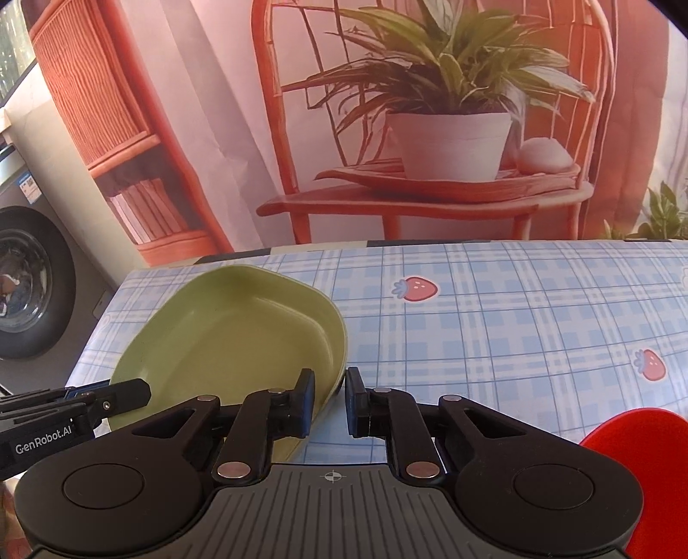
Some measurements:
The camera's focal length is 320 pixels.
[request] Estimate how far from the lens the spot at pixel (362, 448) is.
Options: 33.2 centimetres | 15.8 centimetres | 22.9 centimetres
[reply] 15.8 centimetres
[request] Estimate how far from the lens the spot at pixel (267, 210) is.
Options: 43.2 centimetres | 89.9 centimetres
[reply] 43.2 centimetres
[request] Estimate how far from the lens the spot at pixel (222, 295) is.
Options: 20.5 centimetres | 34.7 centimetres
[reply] 20.5 centimetres
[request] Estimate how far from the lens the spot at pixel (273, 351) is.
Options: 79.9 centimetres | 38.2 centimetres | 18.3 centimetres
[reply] 18.3 centimetres
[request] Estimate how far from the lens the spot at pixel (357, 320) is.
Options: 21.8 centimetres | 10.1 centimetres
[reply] 21.8 centimetres
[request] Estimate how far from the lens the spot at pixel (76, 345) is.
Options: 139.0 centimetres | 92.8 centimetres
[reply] 92.8 centimetres
